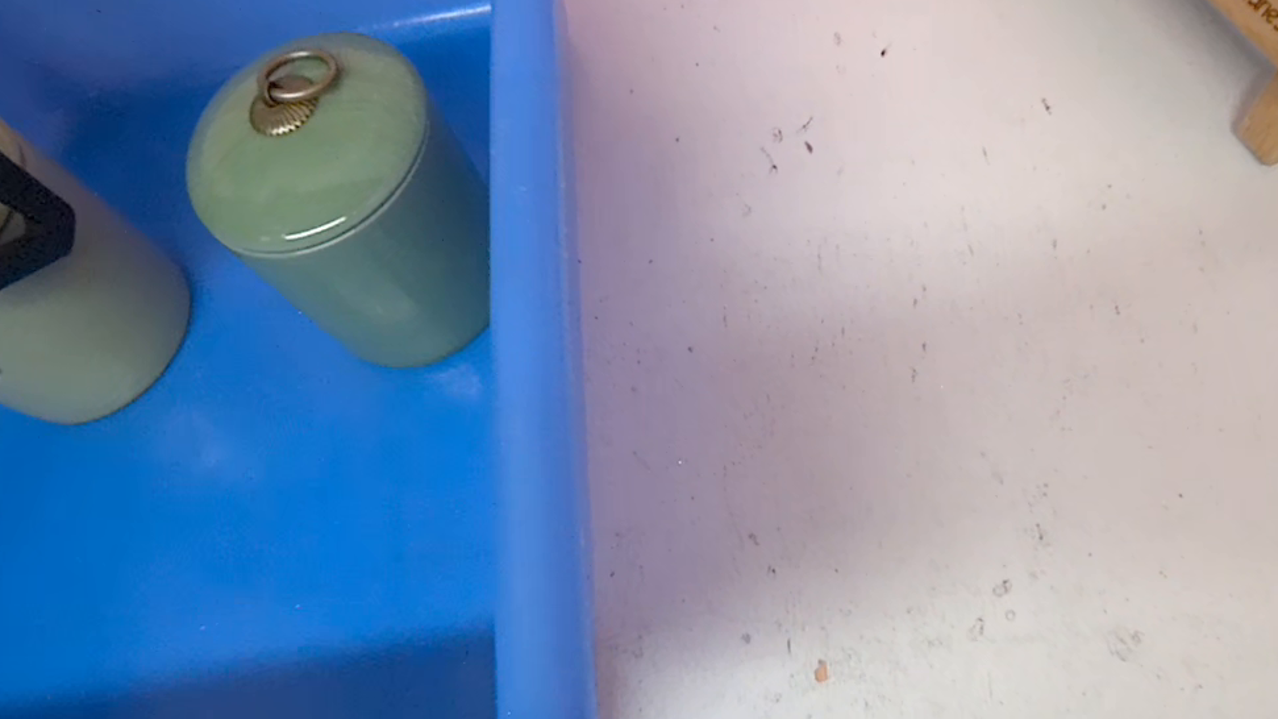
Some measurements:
Does the green canister measure less than 0.04 m from side to side?
A. Yes
B. No
B. No
How far is the green canister from me, looking through this camera?
A. 0.490 m
B. 0.086 m
C. 0.274 m
D. 0.154 m
C. 0.274 m
